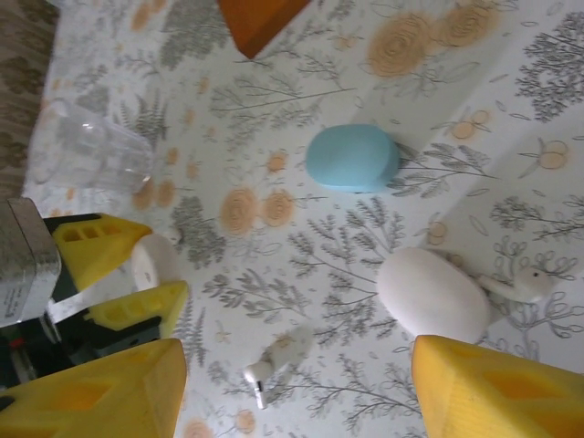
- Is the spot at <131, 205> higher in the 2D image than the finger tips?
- Yes.
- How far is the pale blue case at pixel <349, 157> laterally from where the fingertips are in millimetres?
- 34 mm to the right.
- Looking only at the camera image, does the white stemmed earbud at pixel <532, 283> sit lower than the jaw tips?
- No.
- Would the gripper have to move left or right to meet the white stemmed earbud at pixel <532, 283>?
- Right.
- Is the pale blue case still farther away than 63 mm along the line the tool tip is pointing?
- Yes.
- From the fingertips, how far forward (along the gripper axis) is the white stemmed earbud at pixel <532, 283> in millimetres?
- Approx. 70 mm.
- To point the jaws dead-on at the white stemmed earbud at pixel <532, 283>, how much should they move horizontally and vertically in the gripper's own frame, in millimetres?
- 113 mm to the right / 28 mm down.
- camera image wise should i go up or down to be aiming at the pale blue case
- Up.
